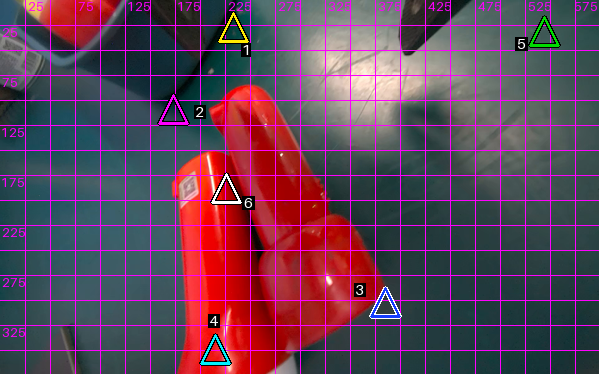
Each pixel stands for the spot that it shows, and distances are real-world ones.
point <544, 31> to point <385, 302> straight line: 14.4 cm
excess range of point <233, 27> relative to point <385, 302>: 9.3 cm
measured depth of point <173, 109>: 19.0 cm
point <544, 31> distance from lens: 10.1 cm
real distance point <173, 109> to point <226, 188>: 12.4 cm
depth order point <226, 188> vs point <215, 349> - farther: point <226, 188>
